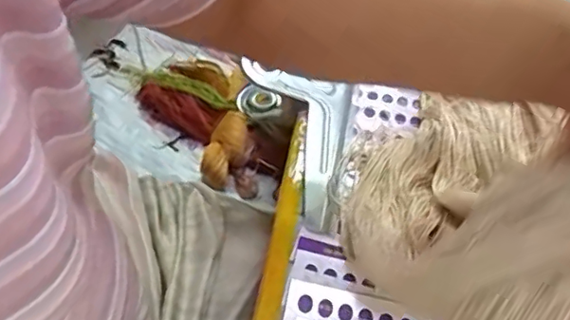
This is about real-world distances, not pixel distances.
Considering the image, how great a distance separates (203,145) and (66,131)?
0.92 m

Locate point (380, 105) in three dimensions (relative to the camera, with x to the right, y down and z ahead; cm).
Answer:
(8.5, -4.8, 49.6)

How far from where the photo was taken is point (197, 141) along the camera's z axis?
1.21 meters

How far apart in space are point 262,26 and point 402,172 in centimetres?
14.7

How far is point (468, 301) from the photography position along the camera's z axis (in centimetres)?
34.0

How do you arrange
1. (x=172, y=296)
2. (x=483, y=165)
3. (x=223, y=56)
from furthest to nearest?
1. (x=223, y=56)
2. (x=172, y=296)
3. (x=483, y=165)

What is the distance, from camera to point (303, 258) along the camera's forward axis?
15.46 inches

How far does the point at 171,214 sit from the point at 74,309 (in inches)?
7.31

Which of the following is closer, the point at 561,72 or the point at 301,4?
the point at 561,72

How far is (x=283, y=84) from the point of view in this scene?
0.49 meters

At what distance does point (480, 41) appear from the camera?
0.33m

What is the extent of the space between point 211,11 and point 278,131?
2.705 ft

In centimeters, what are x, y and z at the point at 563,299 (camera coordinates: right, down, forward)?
(15.8, 7.9, 32.0)

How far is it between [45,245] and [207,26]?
0.18 metres

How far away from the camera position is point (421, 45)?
0.35 m

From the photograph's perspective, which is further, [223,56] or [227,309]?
[223,56]

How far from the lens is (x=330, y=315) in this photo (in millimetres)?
369

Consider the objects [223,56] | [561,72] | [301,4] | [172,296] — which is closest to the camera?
[561,72]

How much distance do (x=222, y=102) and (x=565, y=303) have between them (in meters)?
0.97

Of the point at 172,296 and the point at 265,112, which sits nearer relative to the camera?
the point at 172,296

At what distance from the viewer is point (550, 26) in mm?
304

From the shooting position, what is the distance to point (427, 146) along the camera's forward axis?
0.42m

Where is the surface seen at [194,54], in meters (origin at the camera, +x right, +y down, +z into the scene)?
(-0.222, -0.260, 1.367)
